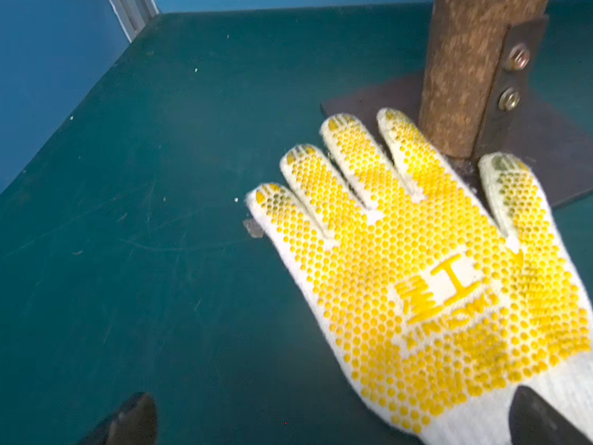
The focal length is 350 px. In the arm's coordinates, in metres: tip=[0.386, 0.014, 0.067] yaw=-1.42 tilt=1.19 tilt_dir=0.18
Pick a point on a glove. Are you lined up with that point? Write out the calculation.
Glove: at (421, 278)
Spot straight below the gripper: (342, 436)
Offset right in the picture ~ 0.039 m
Offset up in the picture ~ 0.054 m
Picture right, in the arm's axes = (cos(yaw), sin(yaw)) = (cos(-1.42), sin(-1.42)) = (0.150, -0.989)
Picture up, in the arm's axes = (-sin(yaw), cos(yaw)) = (0.989, 0.150)
Move = offset right * picture right + offset up * picture up = 0.039 * (0.150, -0.989) + 0.054 * (0.989, 0.150) = (0.059, -0.030) m
Goal = tip + move = (0.386, 0.014) + (0.059, -0.030) = (0.445, -0.016) m
Distance to move = sqrt(0.059**2 + (-0.030)**2) = 0.066 m
Lined up (within 0.02 m)? 0.066 >= 0.02, so no
